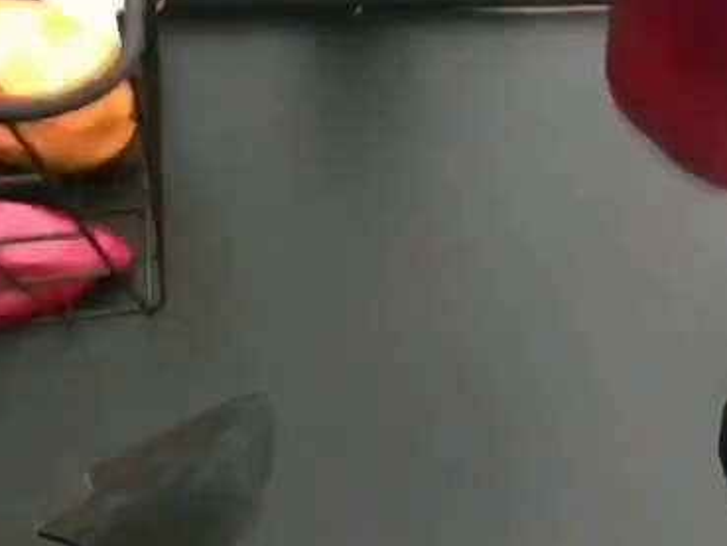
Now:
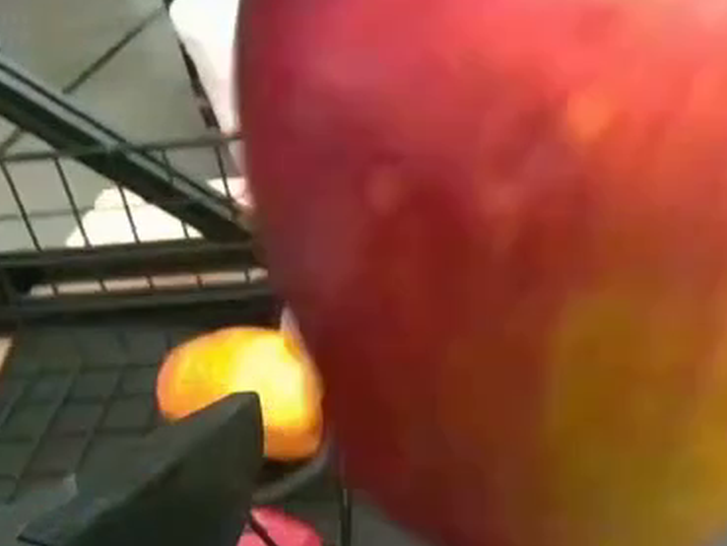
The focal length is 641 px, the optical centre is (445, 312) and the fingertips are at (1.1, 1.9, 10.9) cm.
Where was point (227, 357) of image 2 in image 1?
out of view
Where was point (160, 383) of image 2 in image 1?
out of view
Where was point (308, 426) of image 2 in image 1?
[98, 120]
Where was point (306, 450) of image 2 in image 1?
[100, 154]
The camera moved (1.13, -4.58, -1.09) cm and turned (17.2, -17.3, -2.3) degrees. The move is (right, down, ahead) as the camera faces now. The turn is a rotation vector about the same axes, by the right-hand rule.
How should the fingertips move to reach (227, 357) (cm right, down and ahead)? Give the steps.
In image 1: out of view, so can't triangulate
Depth ≈ 28.5 cm
Right of the camera = (x − centre x) × depth ÷ focal length = (227 − 445) × 28.5 ÷ 641 = -9.7 cm
Down from the camera = (y − centre y) × depth ÷ focal length = (357 − 312) × 28.5 ÷ 641 = 2.0 cm
From the fingertips = (right, down, depth) − fingertips = (-9.7, 2.0, 28.5) − (1.1, 1.9, 10.9) = (-10.8, 0.1, 17.6) cm
Would closing now pinch that exact spot? no
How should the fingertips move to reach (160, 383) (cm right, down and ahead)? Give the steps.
In image 1: out of view, so can't triangulate
Depth ≈ 29.5 cm
Right of the camera = (x − centre x) × depth ÷ focal length = (160 − 445) × 29.5 ÷ 641 = -13.1 cm
Down from the camera = (y − centre y) × depth ÷ focal length = (383 − 312) × 29.5 ÷ 641 = 3.3 cm
From the fingertips = (right, down, depth) − fingertips = (-13.1, 3.3, 29.5) − (1.1, 1.9, 10.9) = (-14.2, 1.4, 18.6) cm
Would closing now pinch that exact spot? no
